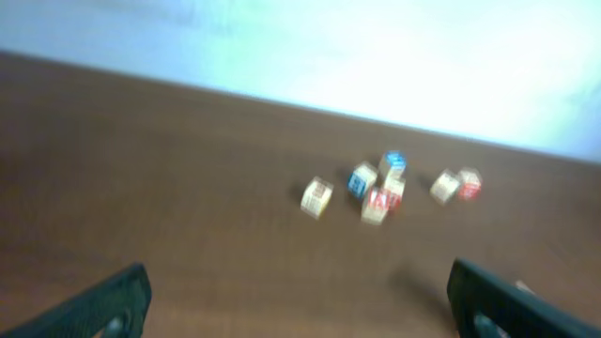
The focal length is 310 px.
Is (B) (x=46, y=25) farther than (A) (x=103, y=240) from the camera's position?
Yes

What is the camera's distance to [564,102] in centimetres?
61.4

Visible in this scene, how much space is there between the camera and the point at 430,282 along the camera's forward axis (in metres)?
0.38

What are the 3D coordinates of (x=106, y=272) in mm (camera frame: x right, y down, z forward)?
(-198, 105, 307)

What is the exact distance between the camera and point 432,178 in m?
0.54

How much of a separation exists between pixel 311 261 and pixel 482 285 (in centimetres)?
30.3

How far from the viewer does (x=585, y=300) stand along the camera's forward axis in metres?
0.42

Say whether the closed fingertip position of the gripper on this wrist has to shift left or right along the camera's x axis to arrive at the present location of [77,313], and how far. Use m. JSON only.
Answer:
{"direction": "left", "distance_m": 0.048}

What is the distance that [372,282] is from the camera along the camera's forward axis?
366 millimetres

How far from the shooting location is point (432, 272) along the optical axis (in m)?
0.39

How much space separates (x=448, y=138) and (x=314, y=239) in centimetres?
42.5

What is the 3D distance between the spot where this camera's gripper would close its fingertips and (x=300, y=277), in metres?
0.27

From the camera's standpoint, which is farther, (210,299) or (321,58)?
(321,58)

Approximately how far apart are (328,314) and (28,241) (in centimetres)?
32.1

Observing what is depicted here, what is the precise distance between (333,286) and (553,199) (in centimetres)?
50.4

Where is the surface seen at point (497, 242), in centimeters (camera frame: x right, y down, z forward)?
(29.8, 11.1, 46.0)

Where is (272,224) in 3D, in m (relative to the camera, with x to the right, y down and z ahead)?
(-0.037, 0.071, 0.395)

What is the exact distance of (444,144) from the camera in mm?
631

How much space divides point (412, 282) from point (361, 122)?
33.9cm

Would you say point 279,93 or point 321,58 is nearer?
point 321,58

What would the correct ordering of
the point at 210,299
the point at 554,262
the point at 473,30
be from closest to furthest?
the point at 210,299
the point at 554,262
the point at 473,30

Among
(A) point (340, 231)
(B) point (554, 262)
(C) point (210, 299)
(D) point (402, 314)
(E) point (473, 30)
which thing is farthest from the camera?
(E) point (473, 30)

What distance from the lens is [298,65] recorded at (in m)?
0.57

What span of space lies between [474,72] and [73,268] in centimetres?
68.3

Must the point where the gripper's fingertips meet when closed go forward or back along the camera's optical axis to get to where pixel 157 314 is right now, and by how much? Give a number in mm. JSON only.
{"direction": "forward", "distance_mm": 195}

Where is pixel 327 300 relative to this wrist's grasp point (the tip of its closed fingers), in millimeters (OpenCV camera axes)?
(29, 112, 242)

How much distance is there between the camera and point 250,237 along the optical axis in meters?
0.37
